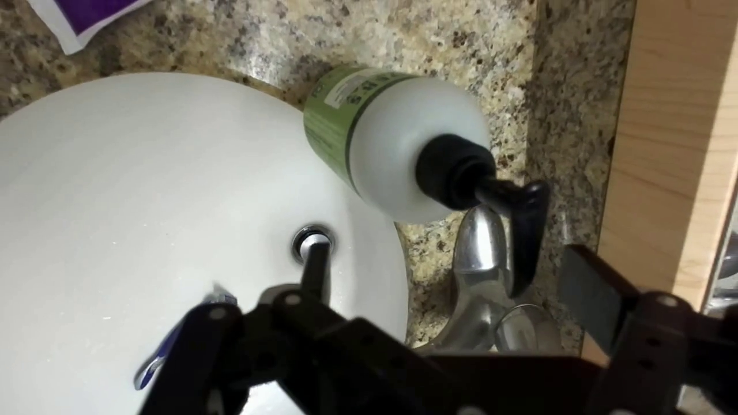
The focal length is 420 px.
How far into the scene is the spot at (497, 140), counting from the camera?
Close to 0.341 m.

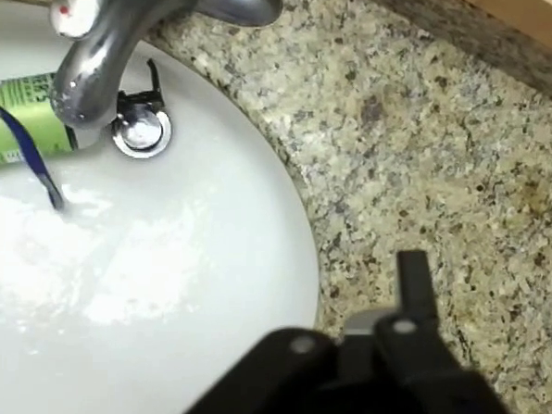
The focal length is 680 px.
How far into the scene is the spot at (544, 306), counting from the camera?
Close to 0.528 m.

